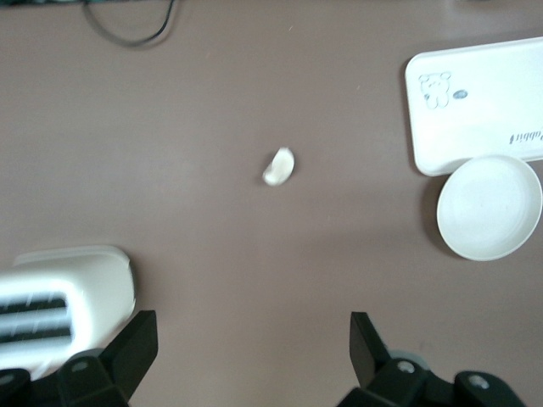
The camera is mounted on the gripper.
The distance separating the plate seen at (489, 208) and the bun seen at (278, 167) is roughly 41.5 cm.
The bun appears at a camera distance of 57.9 cm.
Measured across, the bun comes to 4.2 cm.
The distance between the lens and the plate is 62.5 cm.
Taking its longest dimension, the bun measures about 7.2 cm.
